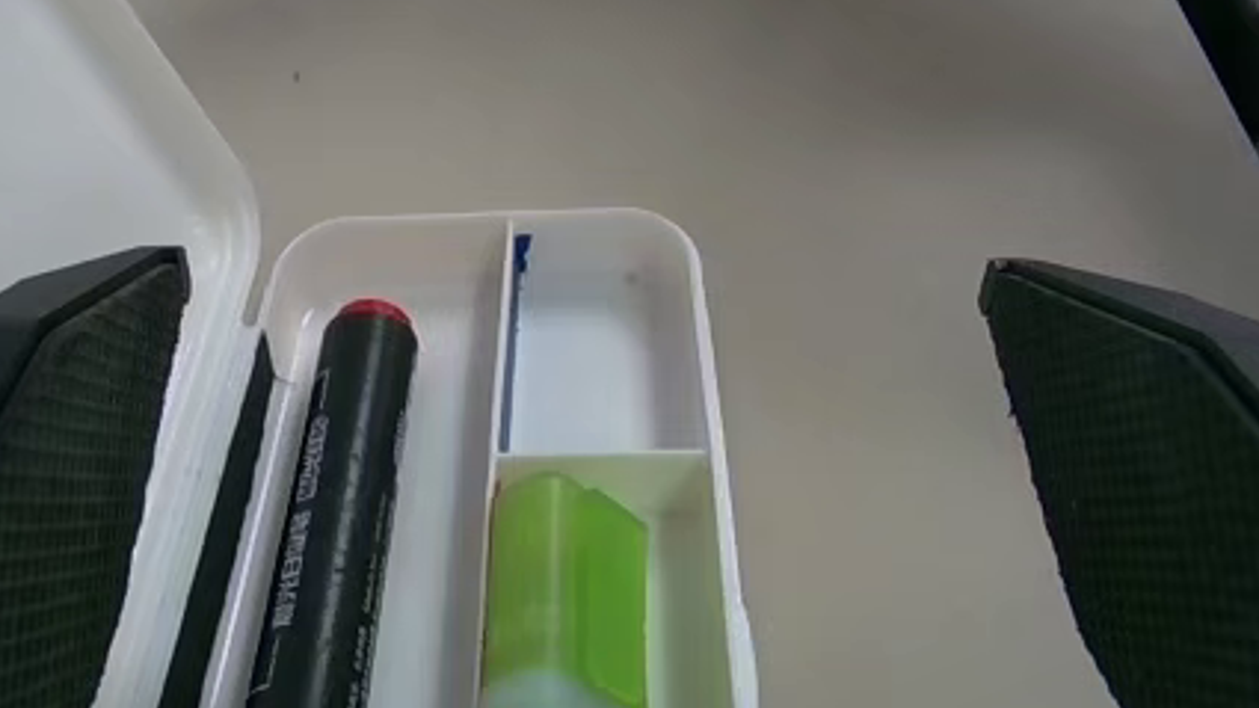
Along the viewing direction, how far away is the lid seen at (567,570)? 18.2 cm
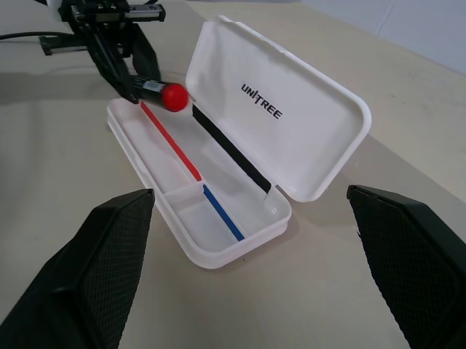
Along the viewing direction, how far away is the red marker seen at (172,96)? 24.0 cm
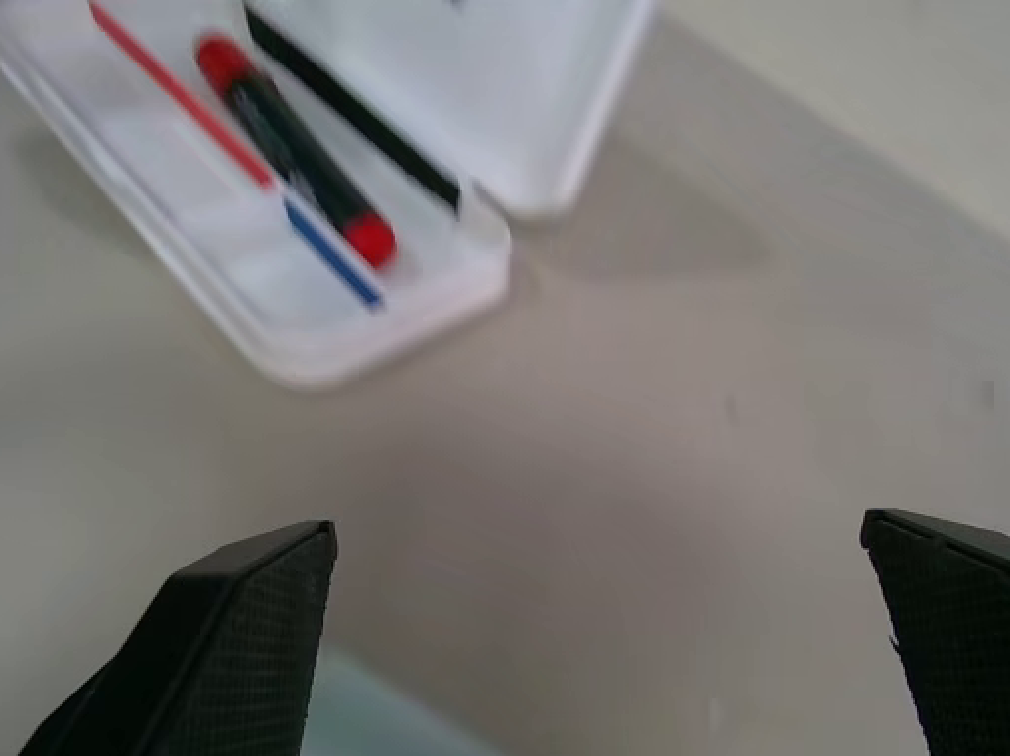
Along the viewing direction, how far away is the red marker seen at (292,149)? 25.5 cm
